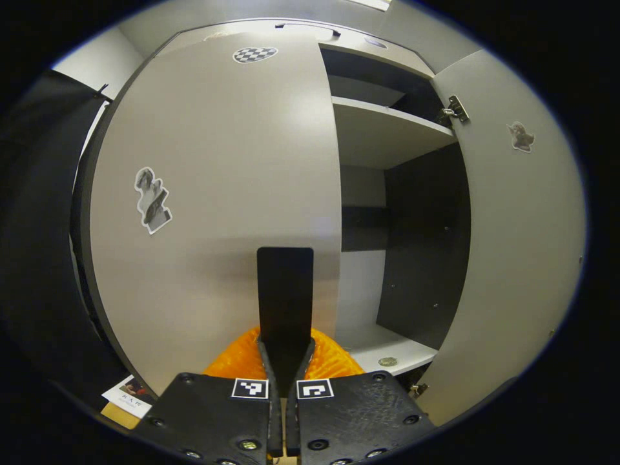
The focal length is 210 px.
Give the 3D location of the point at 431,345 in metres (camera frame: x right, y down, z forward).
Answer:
(0.232, 0.230, 0.277)

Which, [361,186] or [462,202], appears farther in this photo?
[361,186]

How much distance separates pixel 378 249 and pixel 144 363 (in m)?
0.521

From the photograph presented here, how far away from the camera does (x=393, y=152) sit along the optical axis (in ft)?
1.138

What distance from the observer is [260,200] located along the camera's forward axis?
170 millimetres

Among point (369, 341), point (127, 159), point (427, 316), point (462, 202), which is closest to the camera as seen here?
point (127, 159)

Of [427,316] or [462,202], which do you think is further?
[427,316]

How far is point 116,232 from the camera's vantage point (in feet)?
0.438

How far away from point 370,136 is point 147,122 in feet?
1.020

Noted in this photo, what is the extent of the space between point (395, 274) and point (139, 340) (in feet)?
1.596

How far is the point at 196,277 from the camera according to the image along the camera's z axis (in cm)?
15.9

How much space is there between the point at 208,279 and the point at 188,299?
31 mm

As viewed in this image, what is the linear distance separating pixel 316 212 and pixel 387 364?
1.095 feet

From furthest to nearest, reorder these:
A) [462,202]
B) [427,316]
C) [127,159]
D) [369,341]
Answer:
[369,341] → [427,316] → [462,202] → [127,159]

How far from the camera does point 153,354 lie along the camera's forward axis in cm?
14.6

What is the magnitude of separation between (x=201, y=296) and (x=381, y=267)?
43.2 cm

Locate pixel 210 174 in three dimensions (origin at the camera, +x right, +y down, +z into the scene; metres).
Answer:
(-0.085, -0.058, 0.158)

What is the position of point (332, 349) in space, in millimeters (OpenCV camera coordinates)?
(15, 77, 102)

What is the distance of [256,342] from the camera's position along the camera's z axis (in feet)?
0.360

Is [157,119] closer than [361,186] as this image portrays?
Yes

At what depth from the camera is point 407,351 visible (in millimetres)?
312

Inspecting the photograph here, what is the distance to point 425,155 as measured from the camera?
0.321 m

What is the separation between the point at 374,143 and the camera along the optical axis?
321mm
